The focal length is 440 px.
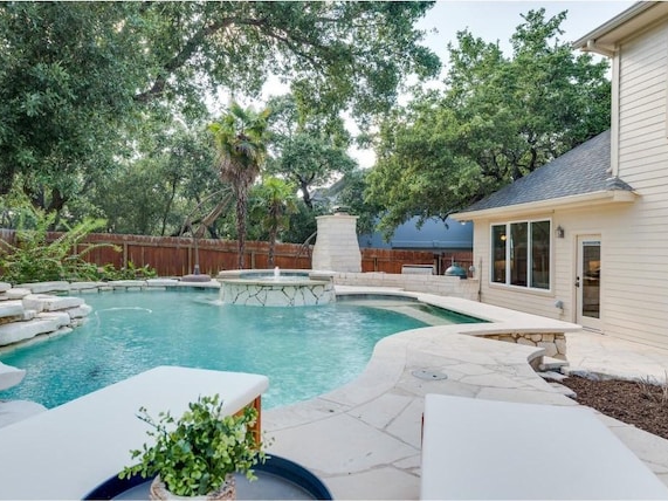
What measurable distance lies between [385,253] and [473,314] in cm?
1087

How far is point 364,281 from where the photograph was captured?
1321cm

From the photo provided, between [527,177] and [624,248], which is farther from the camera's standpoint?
[527,177]

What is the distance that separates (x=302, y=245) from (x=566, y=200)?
427 inches

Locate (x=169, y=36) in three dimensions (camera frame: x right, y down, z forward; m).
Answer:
(-3.02, -3.91, 8.05)

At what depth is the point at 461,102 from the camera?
47.6ft

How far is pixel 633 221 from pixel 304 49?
678cm

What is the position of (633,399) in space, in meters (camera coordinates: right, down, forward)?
(2.85, 1.42, 4.32)

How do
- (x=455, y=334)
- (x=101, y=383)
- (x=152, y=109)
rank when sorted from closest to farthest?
(x=101, y=383), (x=455, y=334), (x=152, y=109)

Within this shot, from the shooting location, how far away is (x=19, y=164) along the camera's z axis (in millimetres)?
5403

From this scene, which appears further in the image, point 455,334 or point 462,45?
point 462,45

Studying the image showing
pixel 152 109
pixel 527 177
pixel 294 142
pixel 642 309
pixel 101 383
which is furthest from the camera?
pixel 294 142

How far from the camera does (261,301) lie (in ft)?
34.3

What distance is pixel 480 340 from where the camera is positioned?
19.3 feet

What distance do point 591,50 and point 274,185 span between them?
9868 mm

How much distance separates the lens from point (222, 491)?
1.22 metres

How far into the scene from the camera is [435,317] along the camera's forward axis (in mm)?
8902

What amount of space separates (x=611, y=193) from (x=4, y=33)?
29.3ft

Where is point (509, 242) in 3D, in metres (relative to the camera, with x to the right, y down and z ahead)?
(4.26, -0.19, 10.95)

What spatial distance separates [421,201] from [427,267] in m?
2.45

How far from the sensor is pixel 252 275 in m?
13.0

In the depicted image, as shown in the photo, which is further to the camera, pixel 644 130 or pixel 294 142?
pixel 294 142

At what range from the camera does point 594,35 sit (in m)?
7.91
